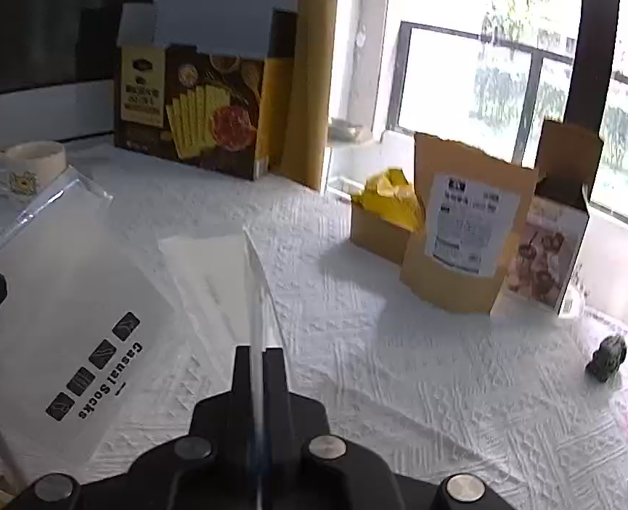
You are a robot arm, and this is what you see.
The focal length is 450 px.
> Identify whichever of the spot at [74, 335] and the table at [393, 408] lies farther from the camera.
the table
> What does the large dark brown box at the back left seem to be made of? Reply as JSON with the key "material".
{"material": "cardboard"}
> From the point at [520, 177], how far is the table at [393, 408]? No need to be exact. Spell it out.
two hundred sixty-eight millimetres
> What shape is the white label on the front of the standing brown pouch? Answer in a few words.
Roughly rectangular
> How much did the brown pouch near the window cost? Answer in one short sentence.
I can't tell its price from the photo.
